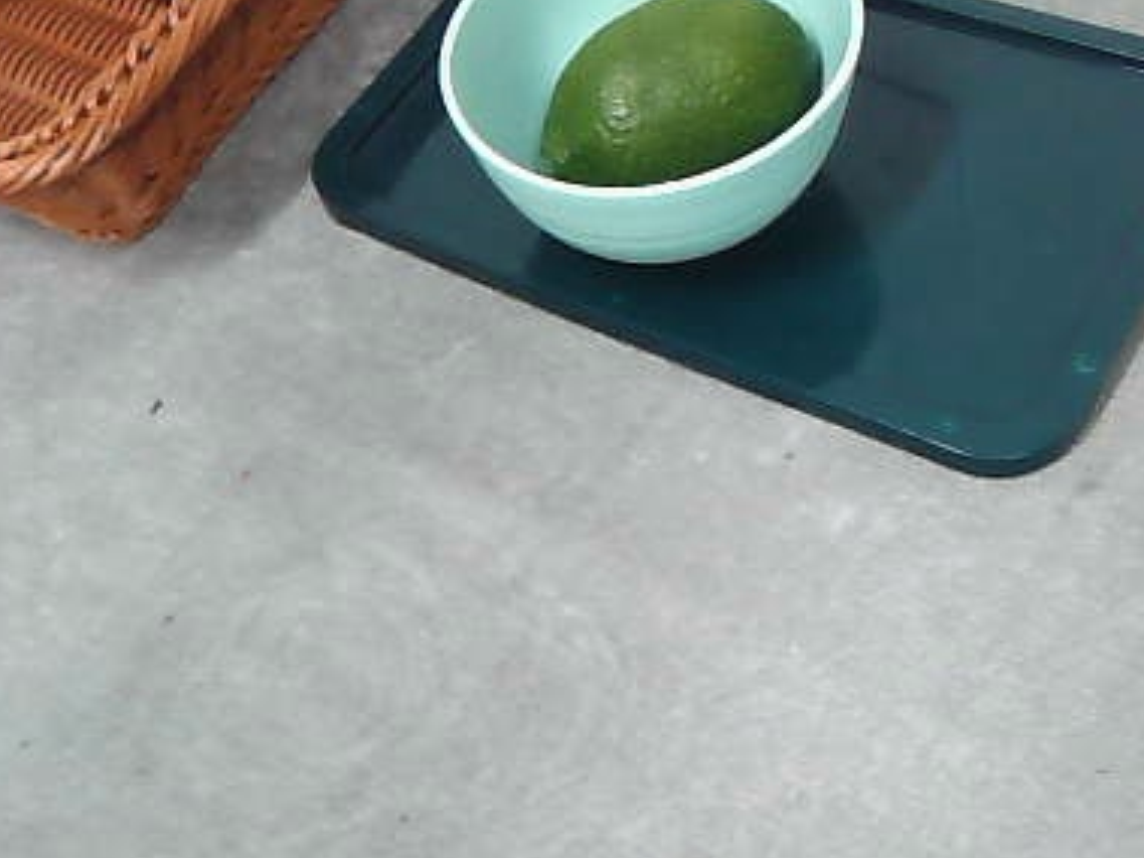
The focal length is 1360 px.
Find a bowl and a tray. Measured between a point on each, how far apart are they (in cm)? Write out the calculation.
Bowl: at (496, 134), depth ≈ 40.4 cm
Tray: at (1030, 261), depth ≈ 39.5 cm
Offset across the image ≈ 16.1 cm
Depth offset = 40.4 − 39.5 = 0.9 cm
Distance = √(offset across the image² + depth offset²) = √(16.1² + 0.9²) = 16.1 cm
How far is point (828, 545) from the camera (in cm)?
36.7
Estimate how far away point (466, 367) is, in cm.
41.3
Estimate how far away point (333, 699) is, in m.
0.365
